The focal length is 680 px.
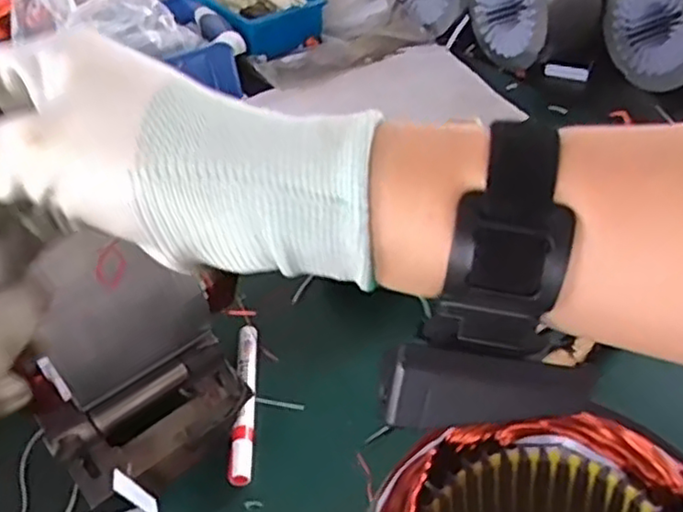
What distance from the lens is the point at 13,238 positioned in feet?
0.854

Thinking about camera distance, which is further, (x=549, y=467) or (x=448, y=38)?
(x=448, y=38)

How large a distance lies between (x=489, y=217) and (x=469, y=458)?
14.9 cm

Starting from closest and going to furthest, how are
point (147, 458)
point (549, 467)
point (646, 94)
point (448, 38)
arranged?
point (549, 467) → point (147, 458) → point (646, 94) → point (448, 38)

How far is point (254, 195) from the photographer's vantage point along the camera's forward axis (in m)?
0.206

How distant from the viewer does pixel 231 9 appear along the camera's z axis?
0.984m

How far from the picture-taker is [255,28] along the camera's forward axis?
0.954 metres

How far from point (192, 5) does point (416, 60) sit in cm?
32.6

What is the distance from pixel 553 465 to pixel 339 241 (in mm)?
168

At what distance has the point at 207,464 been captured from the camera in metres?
0.495

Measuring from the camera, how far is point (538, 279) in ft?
0.653

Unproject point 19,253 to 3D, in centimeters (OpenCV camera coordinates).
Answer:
(-12.1, 0.0, 26.4)

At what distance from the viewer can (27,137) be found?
0.680ft

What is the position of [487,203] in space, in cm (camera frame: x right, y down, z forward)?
(4.4, -1.6, 20.0)

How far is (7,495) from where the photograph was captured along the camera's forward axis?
1.678ft

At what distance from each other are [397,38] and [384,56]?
41 millimetres

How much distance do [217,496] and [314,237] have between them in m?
0.331

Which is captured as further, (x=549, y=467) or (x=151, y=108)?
(x=549, y=467)

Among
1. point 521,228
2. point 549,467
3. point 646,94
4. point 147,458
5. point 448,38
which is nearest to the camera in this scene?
point 521,228

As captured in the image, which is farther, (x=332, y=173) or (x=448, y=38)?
(x=448, y=38)

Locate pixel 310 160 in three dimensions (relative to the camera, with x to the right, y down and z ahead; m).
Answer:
(-0.009, -0.028, 0.204)

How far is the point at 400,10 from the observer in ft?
3.446
